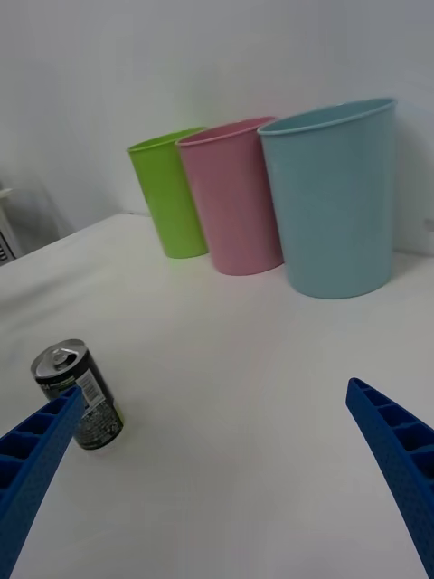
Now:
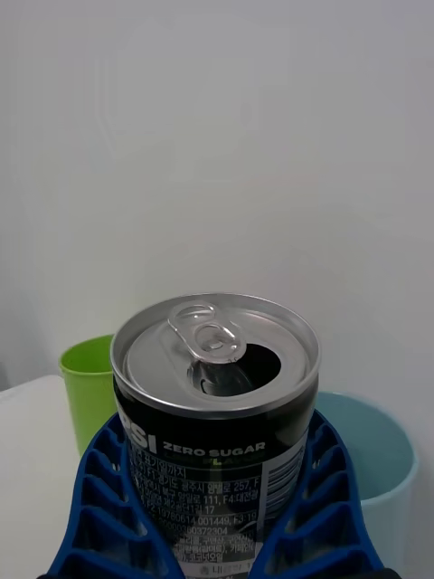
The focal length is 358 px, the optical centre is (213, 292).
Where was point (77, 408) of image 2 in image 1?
[146, 182]
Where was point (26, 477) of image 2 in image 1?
[119, 258]
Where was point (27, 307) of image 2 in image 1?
[83, 160]
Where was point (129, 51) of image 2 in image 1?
out of view
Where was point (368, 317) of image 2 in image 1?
[366, 17]
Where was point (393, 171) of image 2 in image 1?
out of view
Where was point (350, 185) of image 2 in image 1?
out of view
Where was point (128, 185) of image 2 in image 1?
out of view
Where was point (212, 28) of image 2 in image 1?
out of view
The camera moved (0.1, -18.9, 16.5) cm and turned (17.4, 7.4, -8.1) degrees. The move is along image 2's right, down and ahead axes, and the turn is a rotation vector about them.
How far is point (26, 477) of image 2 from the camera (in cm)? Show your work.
Same point in image 1: (119, 258)
Lens distortion: small
Without the rotation = (119, 258) rotated by (-17.4, -7.4, 8.1) degrees = (64, 351)
Parallax in y = 351 - 477 = -126 px
Pixels from centre = 351 - 292 = 59 px
Depth = (focal length * move down - pixels from centre * move ahead) / parallax = (358 * (-18.9) - 59 * 16.5) / (-126) = (-6766.2 - 973.5) / (-126) = -7739.7 / (-126) = 61.4 cm
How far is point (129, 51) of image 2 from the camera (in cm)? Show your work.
Same point in image 1: out of view, so can't triangulate
Depth by eye: about 52.9 cm
